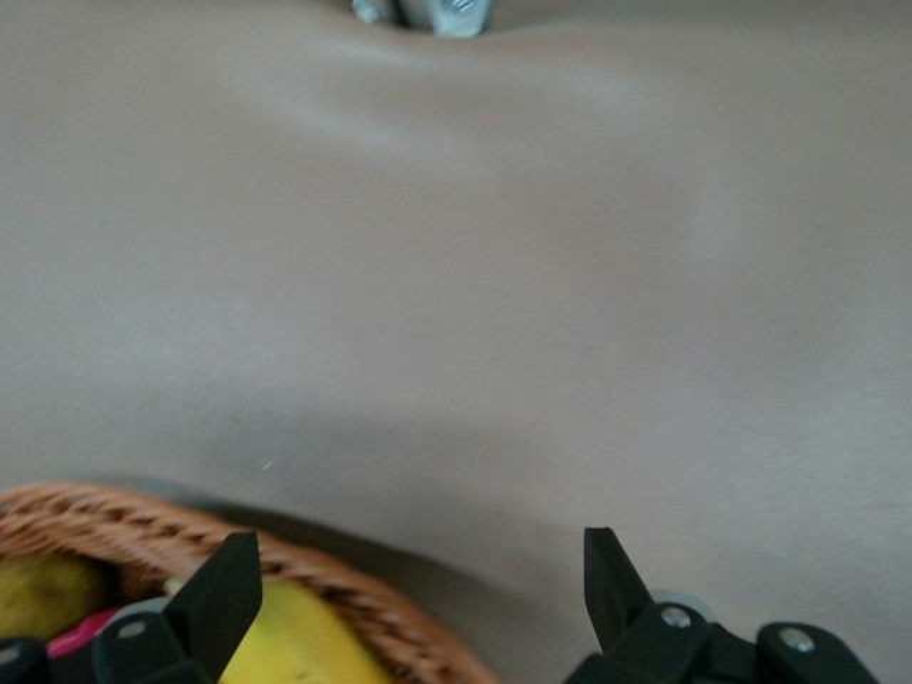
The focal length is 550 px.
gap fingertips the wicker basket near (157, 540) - 124 mm
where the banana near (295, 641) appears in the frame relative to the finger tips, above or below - below
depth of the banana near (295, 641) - 172 mm
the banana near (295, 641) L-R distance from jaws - left by 41 mm
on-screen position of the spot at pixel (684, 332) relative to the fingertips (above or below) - above
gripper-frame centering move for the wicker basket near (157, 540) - left by 109 mm, then down by 25 mm
